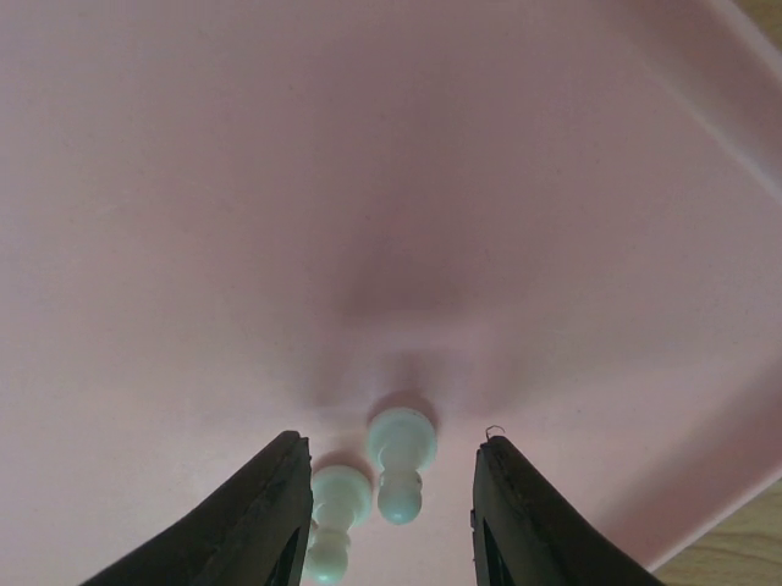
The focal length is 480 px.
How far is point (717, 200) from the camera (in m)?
0.090
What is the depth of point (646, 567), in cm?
10.7
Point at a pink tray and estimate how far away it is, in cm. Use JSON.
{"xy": [273, 202], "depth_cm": 9.2}
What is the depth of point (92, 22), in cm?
8.2
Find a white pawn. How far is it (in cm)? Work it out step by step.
Location: (403, 438)
Edges: (401, 408), (401, 524)
Apparent size = 524 − 408 = 116 px
Actual size ≈ 2.5 cm
Depth = focal length × actual size / apparent size = 480 × 2.5 / 116 = 10.3 cm
